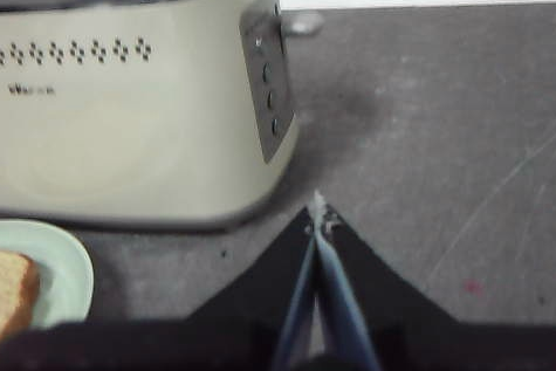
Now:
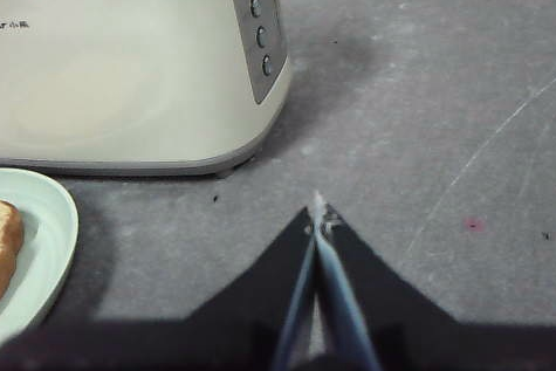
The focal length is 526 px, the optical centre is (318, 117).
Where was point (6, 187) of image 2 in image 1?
[23, 240]
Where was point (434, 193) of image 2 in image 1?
[434, 254]
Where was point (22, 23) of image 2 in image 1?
[49, 89]
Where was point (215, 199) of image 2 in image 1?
[224, 255]
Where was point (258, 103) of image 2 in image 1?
[266, 162]
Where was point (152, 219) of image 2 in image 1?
[163, 274]
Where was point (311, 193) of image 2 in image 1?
hidden
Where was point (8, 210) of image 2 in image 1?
[25, 262]
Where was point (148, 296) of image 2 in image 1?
hidden
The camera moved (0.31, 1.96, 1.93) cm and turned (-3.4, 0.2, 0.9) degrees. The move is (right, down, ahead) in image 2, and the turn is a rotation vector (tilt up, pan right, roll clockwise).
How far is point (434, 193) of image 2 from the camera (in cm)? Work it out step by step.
Same point in image 1: (434, 254)
Lens distortion: small
Corrected for the turn = (434, 254) rotated by (3.4, -0.2, -0.9) degrees = (432, 219)
Parallax in y = 219 - 193 = 26 px
Pixels from centre = 219 - 117 = 102 px
Depth = (focal length * move down - pixels from centre * move ahead) / parallax = (526 * 1.96 - 102 * 1.93) / 26 = (1030.96 - 196.86) / 26 = 834.1 / 26 = 32.1 cm
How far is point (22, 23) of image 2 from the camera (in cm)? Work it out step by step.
Same point in image 1: (49, 89)
Lens distortion: small
Corrected for the turn = (49, 89) rotated by (3.4, -0.2, -0.9) degrees = (45, 62)
Parallax in y = 62 - 23 = 39 px
Pixels from centre = 62 - 117 = -55 px
Depth = (focal length * move down - pixels from centre * move ahead) / parallax = (526 * 1.96 - (-55) * 1.93) / 39 = (1030.96 - (-106.15)) / 39 = 1137.11 / 39 = 29.2 cm
